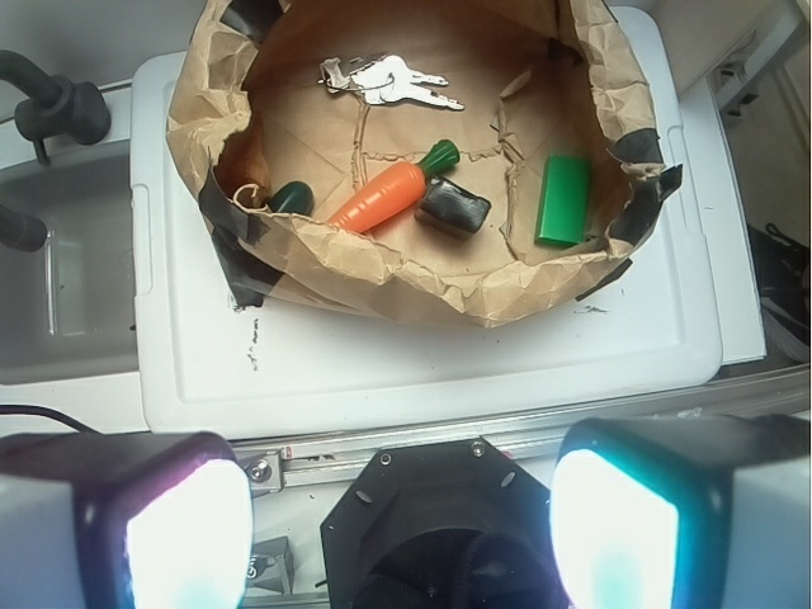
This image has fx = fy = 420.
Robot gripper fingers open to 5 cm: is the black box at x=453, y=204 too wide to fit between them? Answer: no
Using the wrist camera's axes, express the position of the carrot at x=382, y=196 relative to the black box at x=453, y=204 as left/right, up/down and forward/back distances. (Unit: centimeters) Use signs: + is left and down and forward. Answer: [+4.3, -1.1, +2.2]
